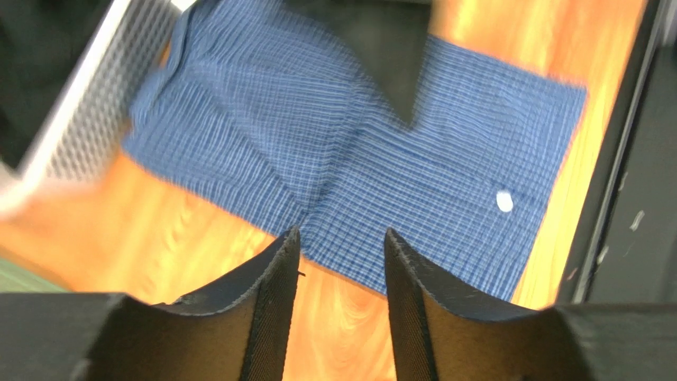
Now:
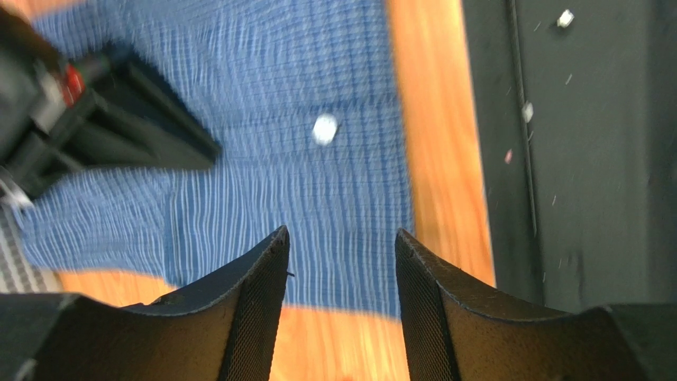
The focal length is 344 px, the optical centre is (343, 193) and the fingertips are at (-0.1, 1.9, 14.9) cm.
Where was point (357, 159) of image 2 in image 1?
[513, 230]
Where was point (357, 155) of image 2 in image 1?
[515, 228]
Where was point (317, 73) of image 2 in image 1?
[517, 167]
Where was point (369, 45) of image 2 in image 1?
[556, 172]
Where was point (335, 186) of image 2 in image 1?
[489, 236]
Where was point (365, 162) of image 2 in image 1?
[517, 234]
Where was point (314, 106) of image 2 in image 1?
[504, 185]
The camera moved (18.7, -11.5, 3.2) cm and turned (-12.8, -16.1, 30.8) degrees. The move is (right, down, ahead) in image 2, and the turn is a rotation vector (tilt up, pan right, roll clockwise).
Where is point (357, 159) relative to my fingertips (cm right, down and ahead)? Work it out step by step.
Match in image 1: (513, 230)
Lens distortion: small
Corrected for the turn = (513, 230) rotated by (12.8, 16.1, -30.8) degrees = (632, 9)
Shift in x = 632 - 357 = 275 px
Pixels from centre = 632 - 343 = 289 px
Depth = (focal length * move right - pixels from centre * move ahead) / shift = (344 * 18.7 - 289 * 3.2) / 275 = (6432.8 - 924.8) / 275 = 5508 / 275 = 20.0 cm
Right of the camera = (x - centre x) * depth / focal length = (357 - 343) * 20.0 / 344 = 0.8 cm
Down from the camera = (y - centre y) * depth / focal length = (159 - 193) * 20.0 / 344 = -2.0 cm
From the fingertips = (right, down, depth) - fingertips = (0.8, -2.0, 20.0) - (-0.1, 1.9, 14.9) = (0.9, -3.9, 5.1) cm
Between the fingers? no
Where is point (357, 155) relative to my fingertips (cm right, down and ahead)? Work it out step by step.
Match in image 1: (515, 228)
Lens distortion: small
Corrected for the turn = (515, 228) rotated by (12.8, 16.1, -30.8) degrees = (634, 6)
Shift in x = 634 - 357 = 277 px
Pixels from centre = 634 - 343 = 291 px
Depth = (focal length * move right - pixels from centre * move ahead) / shift = (344 * 18.7 - 291 * 3.2) / 277 = (6432.8 - 931.2) / 277 = 5501.6 / 277 = 19.9 cm
Right of the camera = (x - centre x) * depth / focal length = (357 - 343) * 19.9 / 344 = 0.8 cm
Down from the camera = (y - centre y) * depth / focal length = (155 - 193) * 19.9 / 344 = -2.2 cm
From the fingertips = (right, down, depth) - fingertips = (0.8, -2.2, 19.9) - (-0.1, 1.9, 14.9) = (0.9, -4.1, 5.0) cm
Between the fingers? no
